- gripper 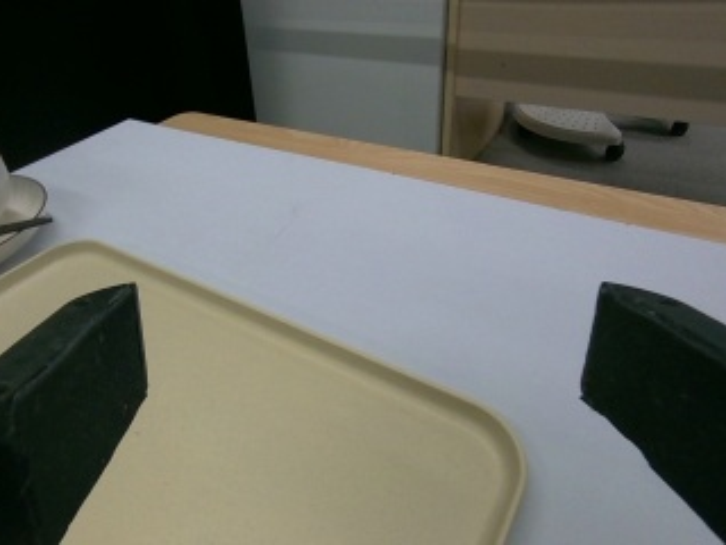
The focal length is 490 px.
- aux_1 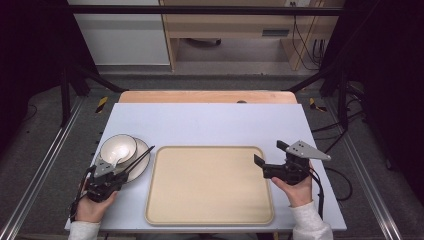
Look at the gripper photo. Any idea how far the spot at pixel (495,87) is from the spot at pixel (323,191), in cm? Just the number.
110.8
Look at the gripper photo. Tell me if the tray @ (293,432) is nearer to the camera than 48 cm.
Yep
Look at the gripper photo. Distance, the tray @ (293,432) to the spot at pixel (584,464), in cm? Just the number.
13.7
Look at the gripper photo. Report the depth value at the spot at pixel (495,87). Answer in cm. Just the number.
139.2
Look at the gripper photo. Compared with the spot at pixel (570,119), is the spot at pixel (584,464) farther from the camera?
Nope
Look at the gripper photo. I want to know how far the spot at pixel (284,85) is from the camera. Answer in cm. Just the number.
165.1
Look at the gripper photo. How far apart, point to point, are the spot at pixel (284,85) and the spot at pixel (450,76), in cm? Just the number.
56.5
